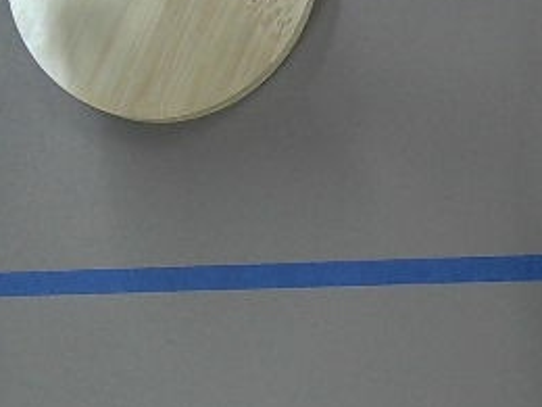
From the lens, the spot at pixel 203,113 is about 39 centimeters away.
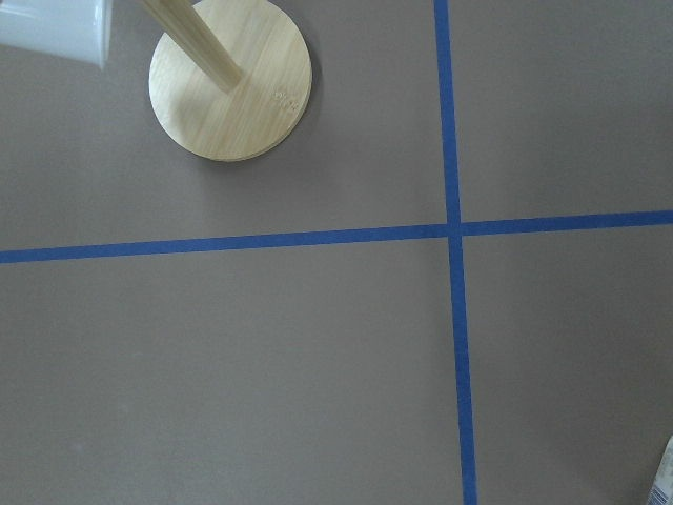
From the lens, the spot at pixel 322,130 is about 37 centimeters away.
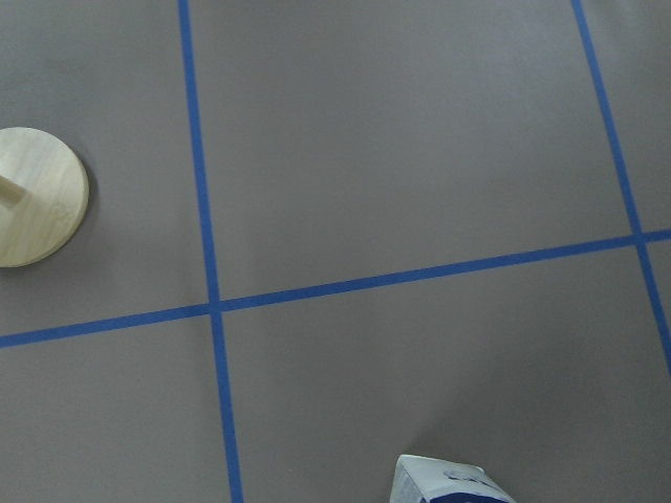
From the lens, the spot at pixel 576,241 is about 45 centimeters away.
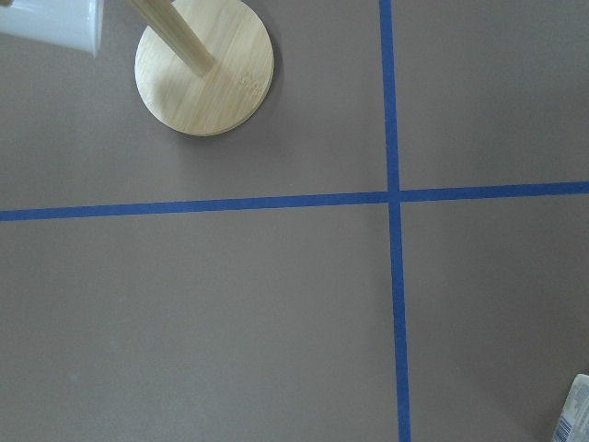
From the lens, the spot at pixel 560,166 is about 35 centimeters away.
